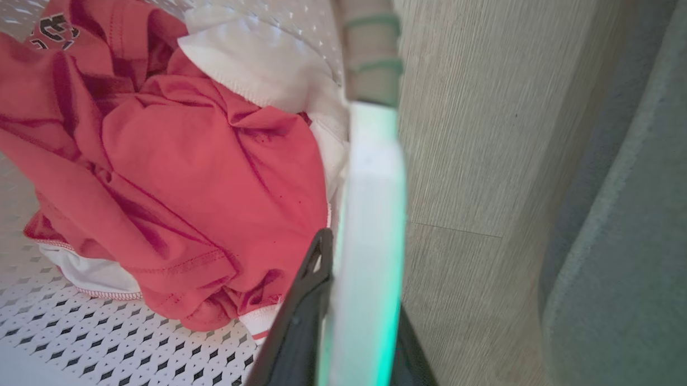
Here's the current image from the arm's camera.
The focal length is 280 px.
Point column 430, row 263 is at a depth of 28.8 cm.
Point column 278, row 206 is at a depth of 16.0 cm.
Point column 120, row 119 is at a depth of 15.7 cm.
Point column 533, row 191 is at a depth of 24.9 cm.
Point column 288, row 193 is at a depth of 16.2 cm.
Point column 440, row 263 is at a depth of 28.6 cm.
